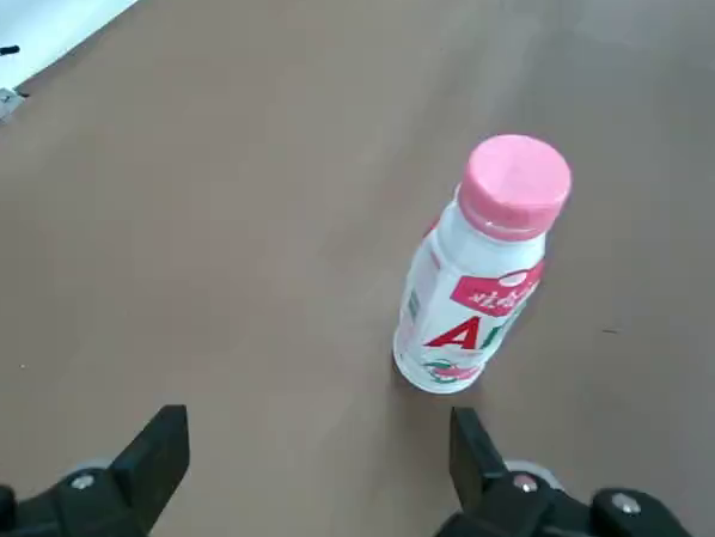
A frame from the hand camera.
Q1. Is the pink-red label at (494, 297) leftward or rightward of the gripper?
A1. Right.

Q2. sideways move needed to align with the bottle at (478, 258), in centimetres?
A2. 6.4 cm right.

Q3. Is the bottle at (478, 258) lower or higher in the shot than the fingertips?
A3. Higher.

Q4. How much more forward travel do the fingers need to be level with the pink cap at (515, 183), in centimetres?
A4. 2.9 cm.

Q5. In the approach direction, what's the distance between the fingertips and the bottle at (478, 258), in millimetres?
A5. 50 mm.

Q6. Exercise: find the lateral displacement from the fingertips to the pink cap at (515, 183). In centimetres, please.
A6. 7.1 cm right.

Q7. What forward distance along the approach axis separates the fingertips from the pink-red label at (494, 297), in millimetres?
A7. 61 mm.

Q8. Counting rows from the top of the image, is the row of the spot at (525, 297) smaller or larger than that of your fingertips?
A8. Smaller.

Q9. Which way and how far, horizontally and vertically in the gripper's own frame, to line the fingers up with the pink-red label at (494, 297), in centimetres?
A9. 7.5 cm right, then 2.9 cm up.

